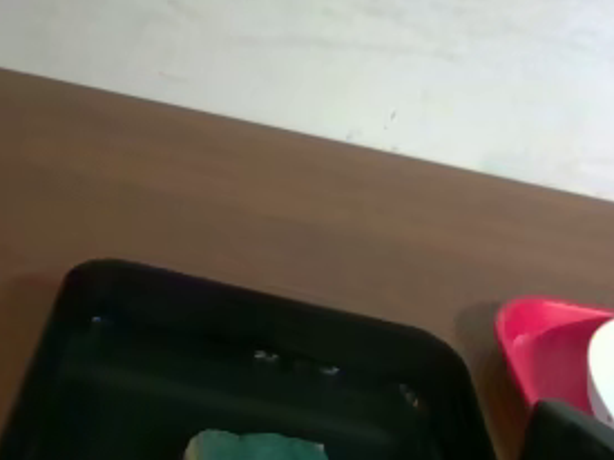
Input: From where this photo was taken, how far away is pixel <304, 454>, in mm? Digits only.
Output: 294
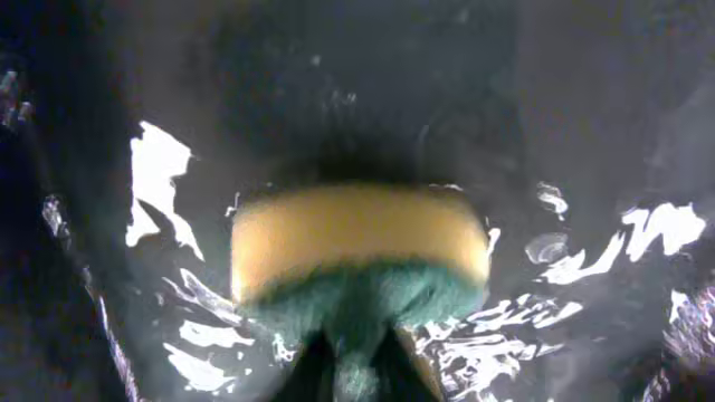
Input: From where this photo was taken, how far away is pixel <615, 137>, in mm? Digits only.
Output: 75
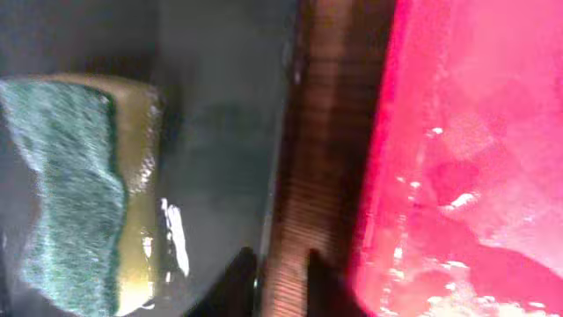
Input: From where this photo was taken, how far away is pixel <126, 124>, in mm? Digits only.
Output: 108
